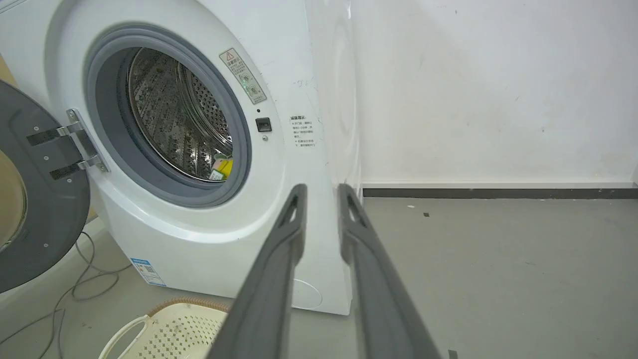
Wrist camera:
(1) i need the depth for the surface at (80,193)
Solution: 50.0 cm
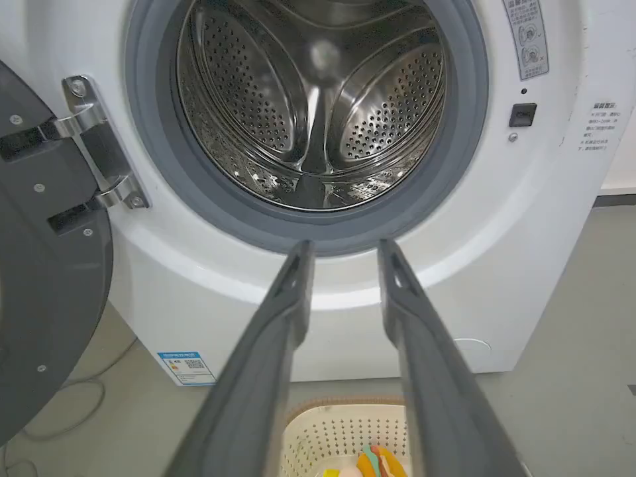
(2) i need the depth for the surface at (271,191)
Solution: 48.7 cm
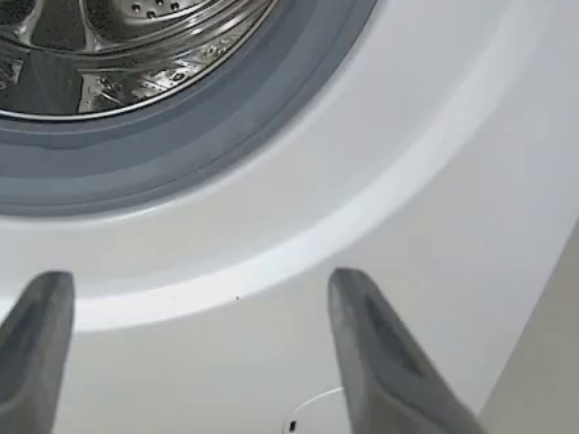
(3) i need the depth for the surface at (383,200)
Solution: 38.1 cm
